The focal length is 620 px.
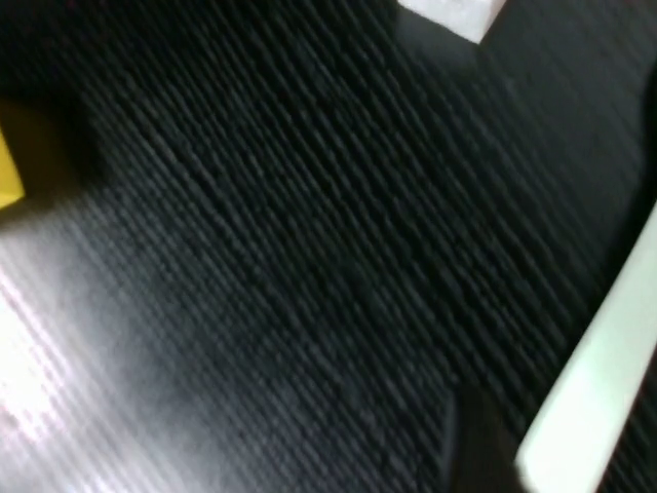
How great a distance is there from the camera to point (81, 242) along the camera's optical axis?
0.616 feet

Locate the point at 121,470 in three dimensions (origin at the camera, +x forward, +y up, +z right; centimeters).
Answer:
(18.9, -6.4, -6.2)

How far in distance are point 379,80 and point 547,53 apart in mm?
46

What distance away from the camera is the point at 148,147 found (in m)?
0.184

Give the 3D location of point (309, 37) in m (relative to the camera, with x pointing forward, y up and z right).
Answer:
(0.178, 0.063, -0.005)

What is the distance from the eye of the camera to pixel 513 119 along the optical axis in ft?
0.569

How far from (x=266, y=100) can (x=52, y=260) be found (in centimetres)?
8.0

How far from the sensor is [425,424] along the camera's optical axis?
17.9 cm

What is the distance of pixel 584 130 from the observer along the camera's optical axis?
0.563ft

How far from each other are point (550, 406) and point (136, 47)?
156 millimetres

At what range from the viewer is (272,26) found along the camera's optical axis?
0.179 metres

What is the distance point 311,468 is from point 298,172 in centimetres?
8.7

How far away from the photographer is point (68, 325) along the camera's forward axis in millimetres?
189

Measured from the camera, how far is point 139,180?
0.185 meters

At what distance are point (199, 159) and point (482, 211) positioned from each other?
0.272 ft

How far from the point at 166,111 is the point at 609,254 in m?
0.131

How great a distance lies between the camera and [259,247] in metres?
0.182

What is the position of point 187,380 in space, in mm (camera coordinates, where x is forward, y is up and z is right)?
(186, -36, -41)
